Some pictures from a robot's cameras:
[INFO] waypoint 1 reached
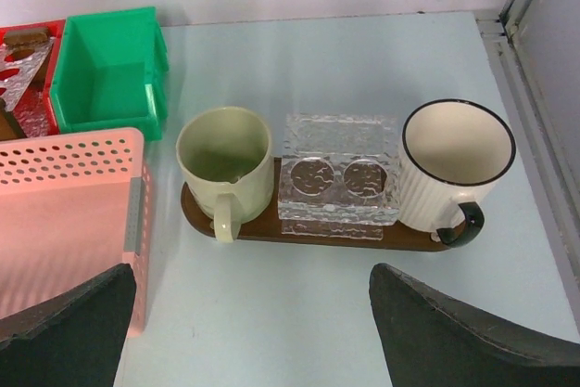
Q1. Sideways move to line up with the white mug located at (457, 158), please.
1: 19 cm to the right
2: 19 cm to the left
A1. 1

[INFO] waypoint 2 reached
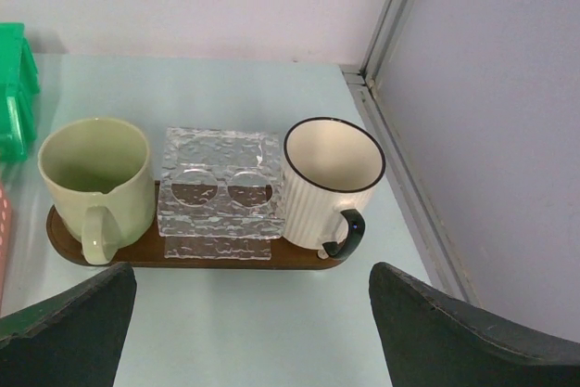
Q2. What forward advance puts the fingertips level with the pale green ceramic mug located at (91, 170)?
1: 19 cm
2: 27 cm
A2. 1

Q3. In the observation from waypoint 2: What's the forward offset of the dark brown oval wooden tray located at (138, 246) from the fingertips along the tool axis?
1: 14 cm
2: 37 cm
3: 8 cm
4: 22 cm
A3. 1

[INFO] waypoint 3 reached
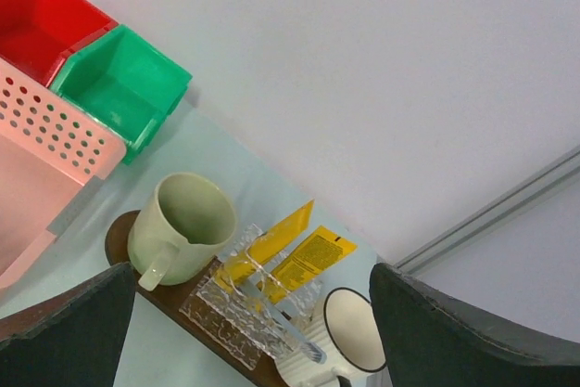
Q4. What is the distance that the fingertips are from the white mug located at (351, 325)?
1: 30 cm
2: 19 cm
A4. 1

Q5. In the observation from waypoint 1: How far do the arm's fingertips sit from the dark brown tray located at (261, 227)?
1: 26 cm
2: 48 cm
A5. 1

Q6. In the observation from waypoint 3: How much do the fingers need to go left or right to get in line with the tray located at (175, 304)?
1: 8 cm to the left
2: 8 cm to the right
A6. 1

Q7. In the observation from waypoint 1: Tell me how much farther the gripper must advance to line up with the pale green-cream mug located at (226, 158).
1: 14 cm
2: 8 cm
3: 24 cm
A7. 3

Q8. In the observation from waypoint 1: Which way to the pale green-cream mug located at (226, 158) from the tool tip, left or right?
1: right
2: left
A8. 2

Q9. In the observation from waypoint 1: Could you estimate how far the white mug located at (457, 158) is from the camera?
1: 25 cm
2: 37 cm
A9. 2

